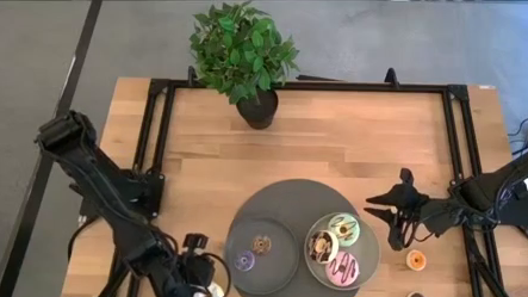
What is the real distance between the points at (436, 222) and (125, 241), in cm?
57.6
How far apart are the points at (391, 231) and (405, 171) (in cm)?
15.0
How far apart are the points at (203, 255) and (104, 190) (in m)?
0.262
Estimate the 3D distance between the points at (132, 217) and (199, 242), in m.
0.201
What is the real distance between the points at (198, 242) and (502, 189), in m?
0.650
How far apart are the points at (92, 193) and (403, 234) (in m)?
0.614
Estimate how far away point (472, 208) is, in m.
0.762
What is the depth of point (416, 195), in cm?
80.5
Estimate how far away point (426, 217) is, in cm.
72.8
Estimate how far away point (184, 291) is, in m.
0.711
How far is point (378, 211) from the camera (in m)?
0.859
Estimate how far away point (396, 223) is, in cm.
83.4
